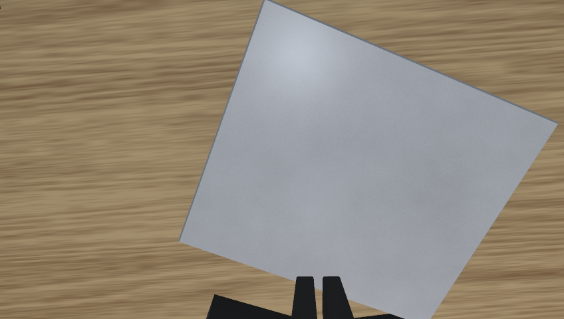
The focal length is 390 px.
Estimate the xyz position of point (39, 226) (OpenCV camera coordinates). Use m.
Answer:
(-0.148, 0.041, 0.238)

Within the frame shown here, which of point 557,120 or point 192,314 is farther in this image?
point 192,314

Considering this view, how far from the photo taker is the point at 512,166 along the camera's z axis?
0.610ft

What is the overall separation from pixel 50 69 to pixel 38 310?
6.38 inches

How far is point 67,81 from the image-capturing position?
0.685 ft

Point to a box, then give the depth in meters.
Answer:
[356,165], 0.187 meters

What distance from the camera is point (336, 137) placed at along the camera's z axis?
182mm

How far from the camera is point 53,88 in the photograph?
21.0 centimetres

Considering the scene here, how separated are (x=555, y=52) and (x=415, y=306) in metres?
0.152

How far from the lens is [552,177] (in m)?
0.224

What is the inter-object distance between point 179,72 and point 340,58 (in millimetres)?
88

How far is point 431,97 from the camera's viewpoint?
0.576 ft

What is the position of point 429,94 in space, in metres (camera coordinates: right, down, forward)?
(0.066, -0.029, 0.175)

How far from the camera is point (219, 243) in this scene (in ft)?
0.663

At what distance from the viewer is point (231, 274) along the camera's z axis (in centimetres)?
24.8

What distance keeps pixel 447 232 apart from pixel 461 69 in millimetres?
85

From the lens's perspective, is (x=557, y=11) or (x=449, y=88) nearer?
(x=449, y=88)
